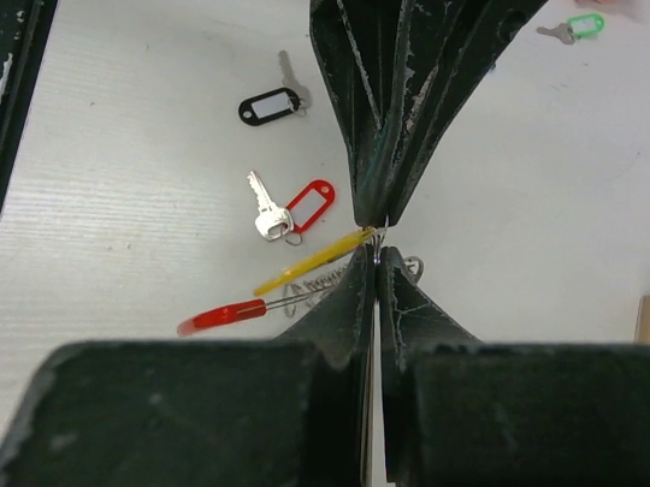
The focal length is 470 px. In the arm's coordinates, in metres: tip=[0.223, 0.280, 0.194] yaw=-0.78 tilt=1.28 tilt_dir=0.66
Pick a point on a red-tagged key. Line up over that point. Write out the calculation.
Red-tagged key: at (311, 203)
Going straight down, the gripper lands at: (267, 320)
Gap right in the picture: about 0.024 m
Gap up in the picture: about 0.084 m
Picture right, in the arm's axes = (cos(yaw), sin(yaw)) = (cos(-0.78), sin(-0.78)) = (0.711, -0.703)
Picture up, in the arm's axes = (-sin(yaw), cos(yaw)) = (0.703, 0.711)
Move = gap right * picture right + gap up * picture up = 0.024 * (0.711, -0.703) + 0.084 * (0.703, 0.711) = (0.076, 0.043) m
Target = tip + move = (0.223, 0.280) + (0.076, 0.043) = (0.299, 0.323) m
Length of the move = sqrt(0.076^2 + 0.043^2) = 0.087 m
Lined up to begin with (within 0.02 m)? 0.087 >= 0.02, so no
